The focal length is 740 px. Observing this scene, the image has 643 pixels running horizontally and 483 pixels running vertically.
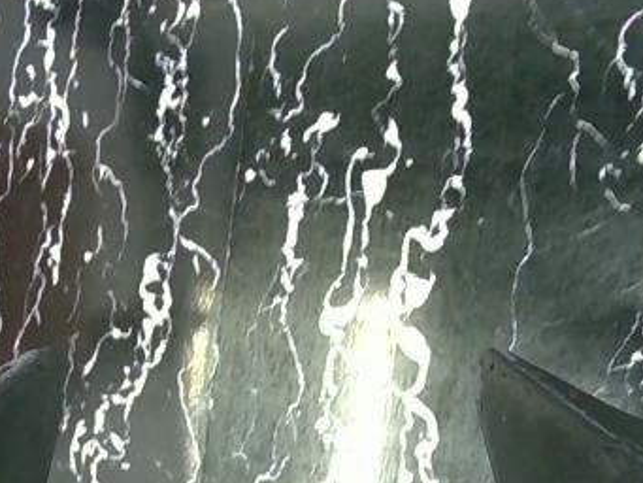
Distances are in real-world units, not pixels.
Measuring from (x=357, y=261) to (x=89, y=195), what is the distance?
0.204 m

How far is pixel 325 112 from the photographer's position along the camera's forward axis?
422 mm

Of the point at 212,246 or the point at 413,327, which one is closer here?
the point at 413,327

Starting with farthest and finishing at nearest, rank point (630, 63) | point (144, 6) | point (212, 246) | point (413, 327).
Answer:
point (144, 6)
point (212, 246)
point (413, 327)
point (630, 63)

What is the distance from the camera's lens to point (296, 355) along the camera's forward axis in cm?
41.8

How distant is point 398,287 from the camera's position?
1.297ft

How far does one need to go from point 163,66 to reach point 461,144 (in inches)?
8.12

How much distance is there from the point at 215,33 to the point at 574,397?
392 mm

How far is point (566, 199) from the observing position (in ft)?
1.187

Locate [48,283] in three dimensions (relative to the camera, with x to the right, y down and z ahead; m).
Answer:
(-0.193, 0.030, 0.508)

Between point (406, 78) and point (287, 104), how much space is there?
0.073 meters

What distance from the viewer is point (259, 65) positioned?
0.445m

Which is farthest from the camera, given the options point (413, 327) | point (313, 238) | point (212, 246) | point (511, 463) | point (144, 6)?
point (144, 6)

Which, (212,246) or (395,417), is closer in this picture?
(395,417)

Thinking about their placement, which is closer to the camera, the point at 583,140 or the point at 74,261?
the point at 583,140

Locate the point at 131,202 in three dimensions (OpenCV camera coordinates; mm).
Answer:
(-125, -25, 480)

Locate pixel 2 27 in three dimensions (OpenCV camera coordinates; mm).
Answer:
(-242, -162, 549)

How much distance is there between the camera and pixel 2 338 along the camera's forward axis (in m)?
0.524

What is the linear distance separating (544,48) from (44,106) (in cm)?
34.3

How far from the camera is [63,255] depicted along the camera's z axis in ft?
1.652

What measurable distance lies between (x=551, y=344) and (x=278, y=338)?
150 millimetres

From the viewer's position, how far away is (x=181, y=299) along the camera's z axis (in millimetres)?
456

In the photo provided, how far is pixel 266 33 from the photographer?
17.46 inches
